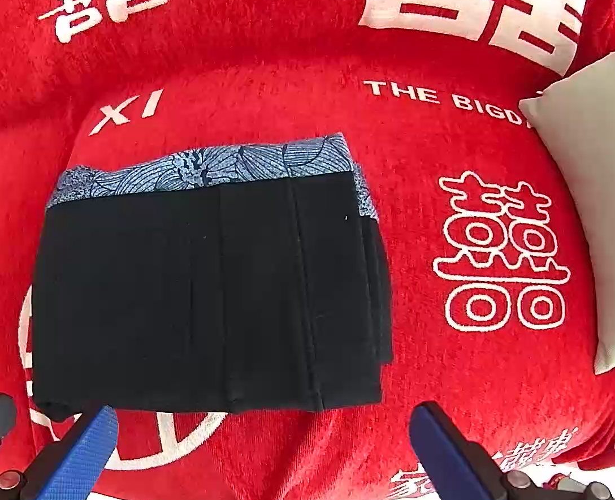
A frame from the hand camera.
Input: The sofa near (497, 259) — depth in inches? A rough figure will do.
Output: 13
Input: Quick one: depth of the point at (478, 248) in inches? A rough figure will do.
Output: 13
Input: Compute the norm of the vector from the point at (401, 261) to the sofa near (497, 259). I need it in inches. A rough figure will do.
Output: 4
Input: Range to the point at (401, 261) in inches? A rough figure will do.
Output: 12
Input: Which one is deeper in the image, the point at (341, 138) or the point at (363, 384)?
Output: point at (341, 138)
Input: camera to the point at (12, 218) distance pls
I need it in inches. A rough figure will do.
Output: 14
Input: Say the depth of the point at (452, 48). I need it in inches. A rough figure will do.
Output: 15
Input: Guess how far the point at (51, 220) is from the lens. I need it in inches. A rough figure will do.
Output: 10
